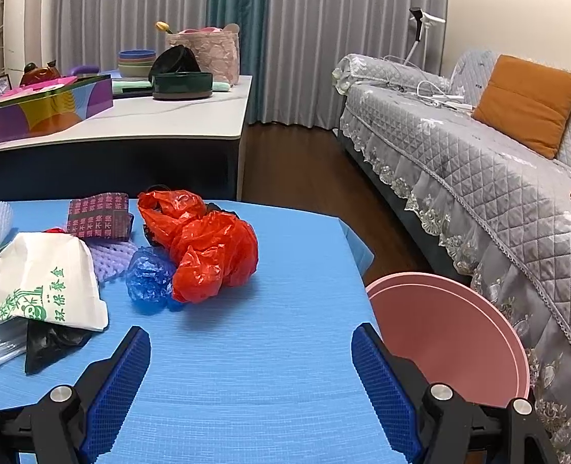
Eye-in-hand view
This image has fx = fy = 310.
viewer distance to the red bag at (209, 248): 244 millimetres
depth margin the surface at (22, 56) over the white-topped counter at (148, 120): 757 millimetres
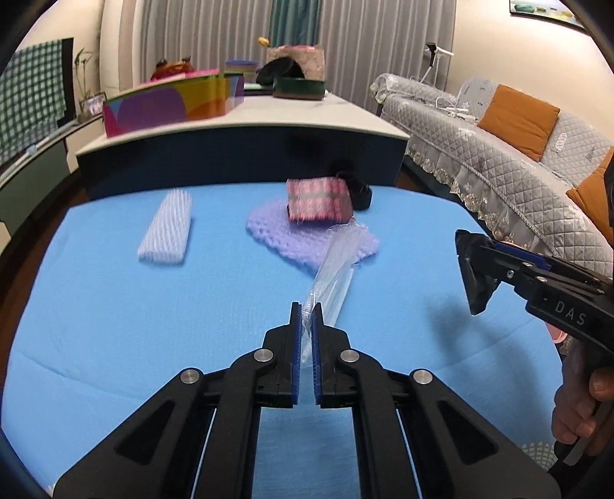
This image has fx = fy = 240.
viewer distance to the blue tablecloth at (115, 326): 155 millimetres
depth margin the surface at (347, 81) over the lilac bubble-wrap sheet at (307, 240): 1445 millimetres
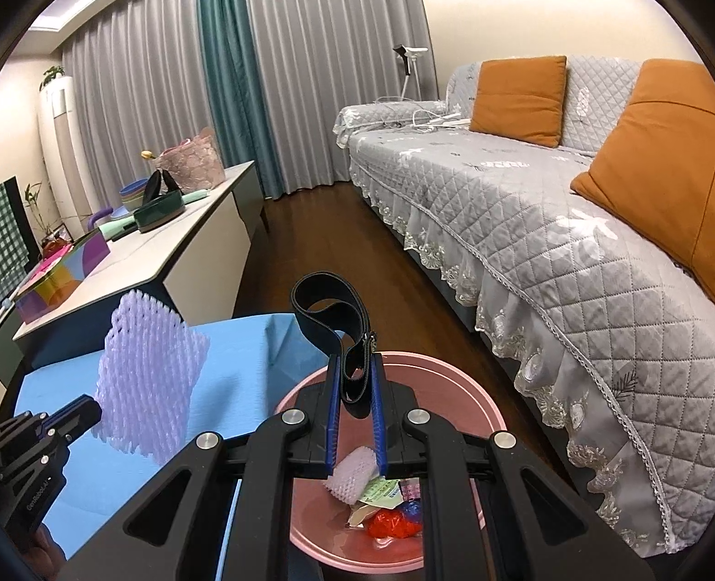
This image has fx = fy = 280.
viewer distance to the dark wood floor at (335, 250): 1188 millimetres
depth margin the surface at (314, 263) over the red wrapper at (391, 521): 815 millimetres
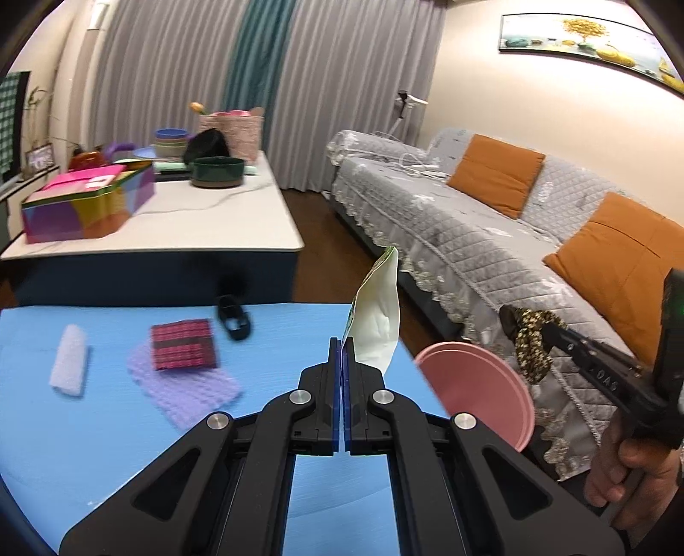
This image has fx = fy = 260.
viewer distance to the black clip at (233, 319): 327 millimetres
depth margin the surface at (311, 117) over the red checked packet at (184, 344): 1583 millimetres
